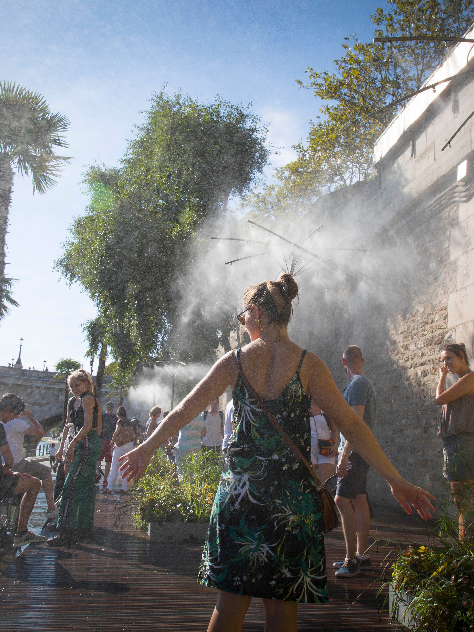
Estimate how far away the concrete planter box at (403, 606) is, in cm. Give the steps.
Opposite edges: (394, 583), (405, 628)
True size ≈ 21.8 cm
Size in pixels = √((405 - 394)² + (628 - 583)²) = 46 px
Focal length ≈ 540 px
Distance from the camera = focal length · true size / size in pixels = 540 · 21.8 / 46 = 255.9 cm
